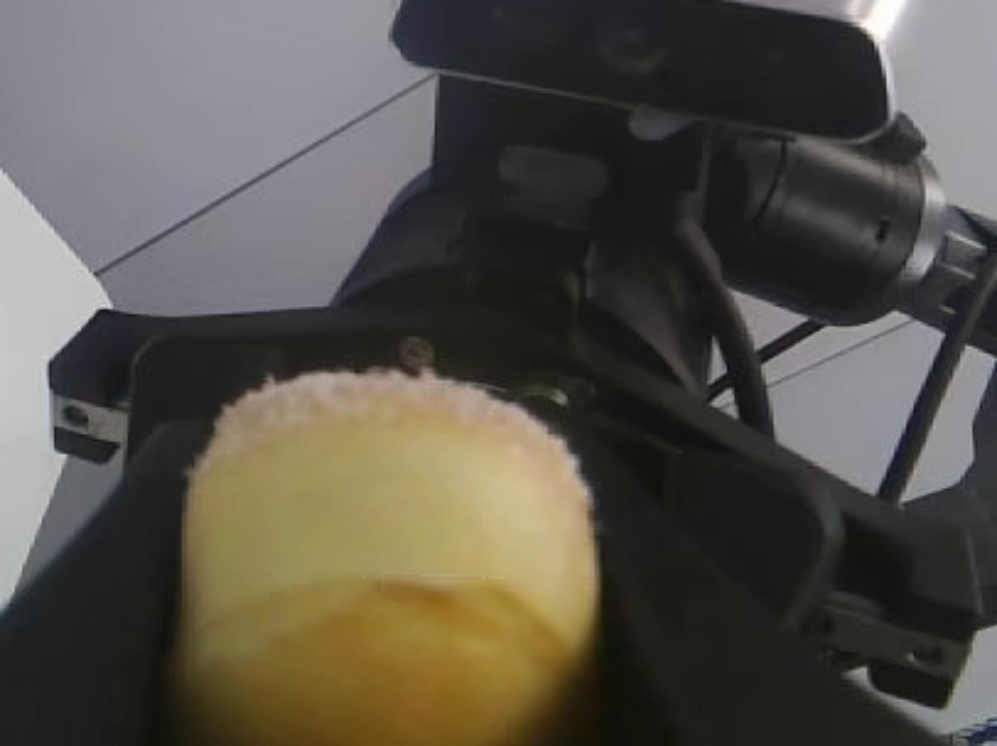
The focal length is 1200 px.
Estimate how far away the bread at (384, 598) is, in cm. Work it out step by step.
Physical size ≈ 2.9 cm
Edges: (182, 598), (597, 598)
Apparent size = 597 - 182 = 415 px
Depth = focal length · physical size / apparent size = 1200 · 2.9 / 415 = 8.4 cm
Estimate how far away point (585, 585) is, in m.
0.087
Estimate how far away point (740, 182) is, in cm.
30.2
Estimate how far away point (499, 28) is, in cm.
19.4
